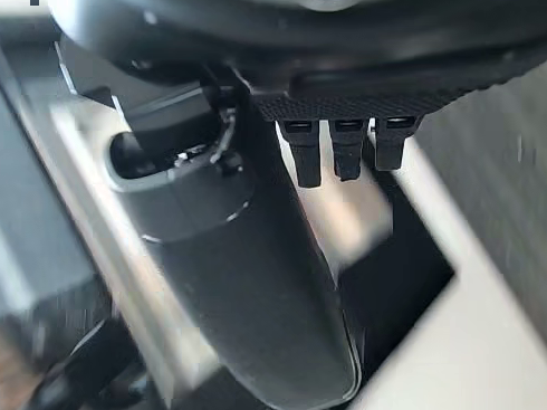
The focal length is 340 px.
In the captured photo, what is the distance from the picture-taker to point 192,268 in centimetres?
6.8

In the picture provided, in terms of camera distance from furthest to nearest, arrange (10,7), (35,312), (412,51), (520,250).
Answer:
1. (520,250)
2. (10,7)
3. (35,312)
4. (412,51)

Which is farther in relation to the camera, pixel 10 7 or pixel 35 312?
pixel 10 7

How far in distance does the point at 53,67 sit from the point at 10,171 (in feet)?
0.446

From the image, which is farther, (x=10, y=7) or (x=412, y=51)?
(x=10, y=7)

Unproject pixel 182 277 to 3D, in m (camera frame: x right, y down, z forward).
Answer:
(-0.018, 0.015, 0.070)

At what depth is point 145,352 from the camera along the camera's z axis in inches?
12.15

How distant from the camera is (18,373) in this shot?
26.5 cm

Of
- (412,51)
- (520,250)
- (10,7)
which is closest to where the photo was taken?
(412,51)

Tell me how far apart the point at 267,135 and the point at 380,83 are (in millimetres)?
22

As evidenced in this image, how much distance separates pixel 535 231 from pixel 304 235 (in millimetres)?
667

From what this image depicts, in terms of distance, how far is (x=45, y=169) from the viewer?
1.130 feet

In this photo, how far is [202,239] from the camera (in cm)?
6.4

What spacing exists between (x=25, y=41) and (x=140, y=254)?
0.877 ft

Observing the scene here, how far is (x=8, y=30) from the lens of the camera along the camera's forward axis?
39.2 centimetres

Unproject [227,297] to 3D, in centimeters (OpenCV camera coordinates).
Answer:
(-1.0, 2.0, 7.3)

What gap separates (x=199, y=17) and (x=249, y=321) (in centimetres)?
6.0

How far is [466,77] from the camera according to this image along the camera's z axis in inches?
2.10

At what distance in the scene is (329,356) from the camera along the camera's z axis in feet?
0.300

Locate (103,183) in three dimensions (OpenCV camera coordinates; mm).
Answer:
(-172, -21, 363)

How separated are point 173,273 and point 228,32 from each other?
0.046 m

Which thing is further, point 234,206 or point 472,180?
point 472,180

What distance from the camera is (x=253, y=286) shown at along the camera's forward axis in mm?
71
